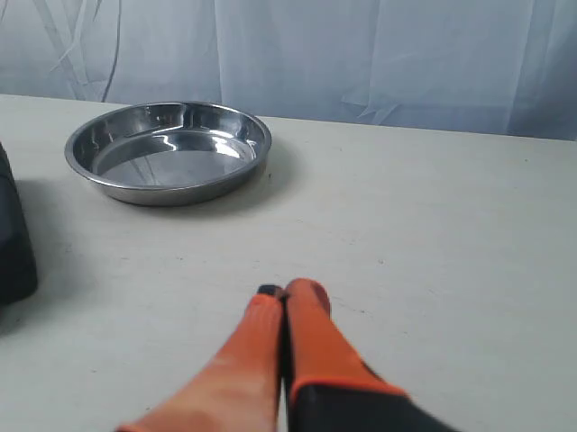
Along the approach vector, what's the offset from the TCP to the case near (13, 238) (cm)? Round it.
21 cm
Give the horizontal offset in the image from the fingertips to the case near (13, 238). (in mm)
Left by 204 mm
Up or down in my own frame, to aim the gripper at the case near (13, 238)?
Down
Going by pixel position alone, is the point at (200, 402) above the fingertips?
No
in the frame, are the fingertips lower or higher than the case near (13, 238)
Lower
